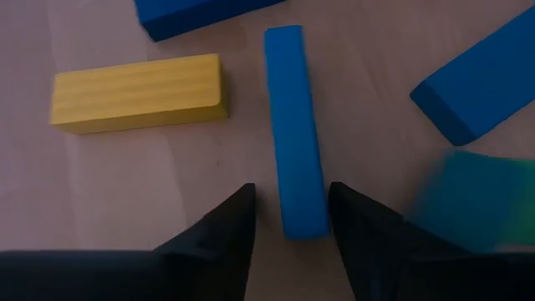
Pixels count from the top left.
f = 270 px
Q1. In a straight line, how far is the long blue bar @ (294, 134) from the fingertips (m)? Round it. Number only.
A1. 0.03

